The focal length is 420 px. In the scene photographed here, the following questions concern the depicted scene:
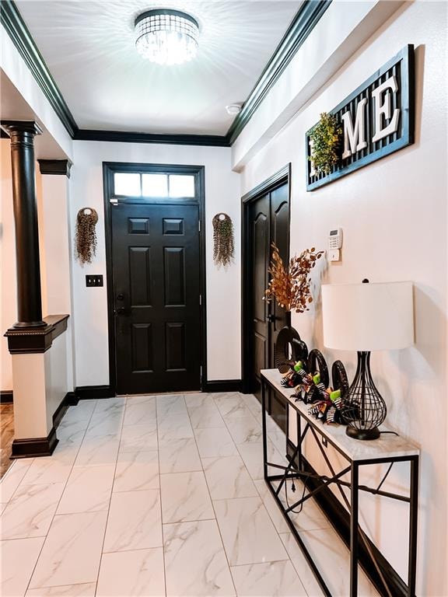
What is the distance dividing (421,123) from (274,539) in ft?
6.39

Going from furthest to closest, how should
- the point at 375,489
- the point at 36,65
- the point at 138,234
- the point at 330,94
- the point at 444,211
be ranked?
1. the point at 138,234
2. the point at 36,65
3. the point at 330,94
4. the point at 375,489
5. the point at 444,211

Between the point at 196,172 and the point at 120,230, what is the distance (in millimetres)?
991

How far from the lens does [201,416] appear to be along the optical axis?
377cm

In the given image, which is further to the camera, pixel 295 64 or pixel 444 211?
pixel 295 64

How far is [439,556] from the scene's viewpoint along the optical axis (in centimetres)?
142

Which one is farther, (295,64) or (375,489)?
(295,64)

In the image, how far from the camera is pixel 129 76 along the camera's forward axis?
114 inches

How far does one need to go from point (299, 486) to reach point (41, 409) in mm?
1860

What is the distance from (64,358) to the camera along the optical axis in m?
3.81

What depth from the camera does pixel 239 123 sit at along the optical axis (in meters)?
3.73

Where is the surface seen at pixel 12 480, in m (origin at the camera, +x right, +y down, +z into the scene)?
(-1.34, 1.16, 2.66)

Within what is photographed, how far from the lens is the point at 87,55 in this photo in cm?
260

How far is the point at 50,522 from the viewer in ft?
7.30

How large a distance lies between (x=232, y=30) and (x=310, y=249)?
1.30 meters

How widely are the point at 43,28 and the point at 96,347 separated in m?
2.78

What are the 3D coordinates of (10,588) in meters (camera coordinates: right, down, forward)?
(-0.91, 1.24, 1.79)

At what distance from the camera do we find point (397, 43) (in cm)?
160

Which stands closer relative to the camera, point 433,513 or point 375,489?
point 433,513

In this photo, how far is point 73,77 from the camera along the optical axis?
2912mm

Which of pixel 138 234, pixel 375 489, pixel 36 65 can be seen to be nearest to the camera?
pixel 375 489

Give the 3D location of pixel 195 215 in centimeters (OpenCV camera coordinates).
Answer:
(-29, -86, 434)

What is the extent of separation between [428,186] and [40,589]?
7.29 ft
